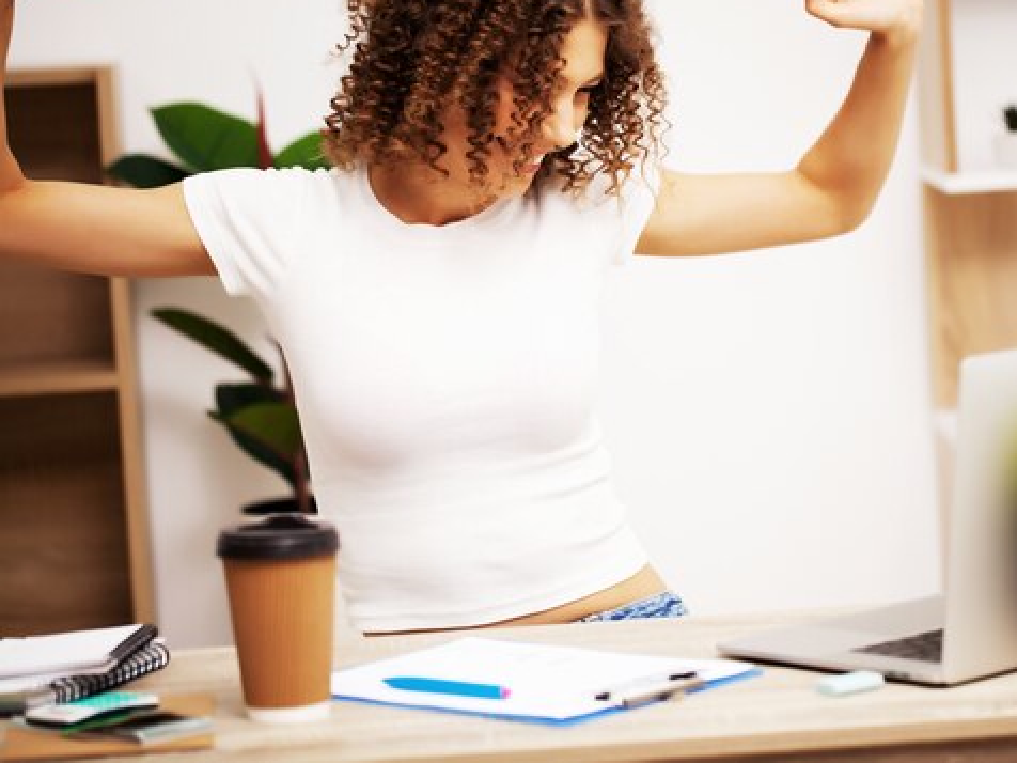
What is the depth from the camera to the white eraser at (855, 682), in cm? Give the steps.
Edge pixels: (817, 689), (884, 678)
Actual size across the view ≈ 5.0 cm
Size in pixels = √((884 - 817)² + (689 - 678)²) = 68 px
Focal length ≈ 3310 px
Distance from the camera = focal length · actual size / size in pixels = 3310 · 5.0 / 68 = 243.4 cm
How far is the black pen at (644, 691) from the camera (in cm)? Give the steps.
Edge pixels: (598, 702), (704, 677)
Actual size across the view ≈ 8.0 cm
Size in pixels = √((704 - 598)² + (702 - 677)²) = 109 px
Distance from the camera = focal length · actual size / size in pixels = 3310 · 8.0 / 109 = 242.9 cm
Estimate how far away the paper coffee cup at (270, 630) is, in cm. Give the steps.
Edge pixels: (277, 514), (277, 720)
Actual size across the view ≈ 14.6 cm
Size in pixels = 720 - 514 = 206 px
Distance from the camera = focal length · actual size / size in pixels = 3310 · 14.6 / 206 = 234.6 cm
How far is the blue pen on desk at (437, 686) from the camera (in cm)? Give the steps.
Edge pixels: (382, 681), (508, 693)
Actual size across the view ≈ 9.4 cm
Size in pixels = √((508 - 382)² + (693 - 681)²) = 127 px
Distance from the camera = focal length · actual size / size in pixels = 3310 · 9.4 / 127 = 245.0 cm
